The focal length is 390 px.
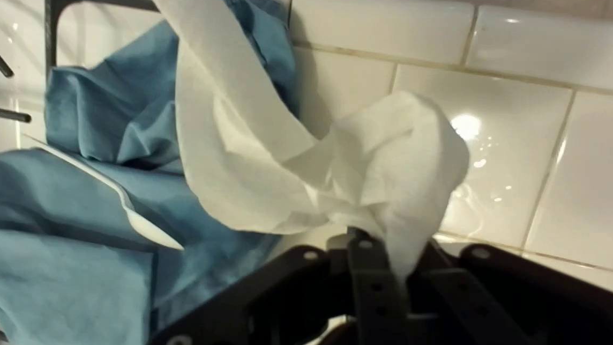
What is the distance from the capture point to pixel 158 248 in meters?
0.27

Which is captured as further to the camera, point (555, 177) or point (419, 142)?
point (555, 177)

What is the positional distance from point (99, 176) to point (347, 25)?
0.650 feet

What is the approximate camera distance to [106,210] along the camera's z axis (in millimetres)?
271

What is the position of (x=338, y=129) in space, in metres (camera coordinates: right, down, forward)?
(0.013, -0.017, 0.161)

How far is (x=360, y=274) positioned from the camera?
0.10 m

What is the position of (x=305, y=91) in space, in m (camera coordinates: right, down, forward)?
(-0.001, -0.059, 0.286)

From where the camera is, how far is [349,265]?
0.379 ft

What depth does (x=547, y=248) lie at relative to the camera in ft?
0.88

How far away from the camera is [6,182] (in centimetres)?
26.9

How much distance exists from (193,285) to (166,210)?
6.0 cm

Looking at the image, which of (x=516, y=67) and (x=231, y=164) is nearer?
(x=231, y=164)

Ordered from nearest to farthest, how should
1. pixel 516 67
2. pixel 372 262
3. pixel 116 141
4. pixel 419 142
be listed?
pixel 372 262, pixel 419 142, pixel 516 67, pixel 116 141

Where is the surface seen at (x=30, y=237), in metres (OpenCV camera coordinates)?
(-0.181, 0.043, 0.254)

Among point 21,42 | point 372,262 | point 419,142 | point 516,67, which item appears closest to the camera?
point 372,262

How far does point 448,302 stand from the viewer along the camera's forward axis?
0.09m

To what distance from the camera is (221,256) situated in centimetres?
26.7

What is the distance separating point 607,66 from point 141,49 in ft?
0.99

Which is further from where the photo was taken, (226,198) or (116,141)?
(116,141)

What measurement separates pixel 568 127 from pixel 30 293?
14.14 inches

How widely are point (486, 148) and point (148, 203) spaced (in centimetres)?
22.8

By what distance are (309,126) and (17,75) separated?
27.9cm

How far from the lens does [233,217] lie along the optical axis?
16.7 cm
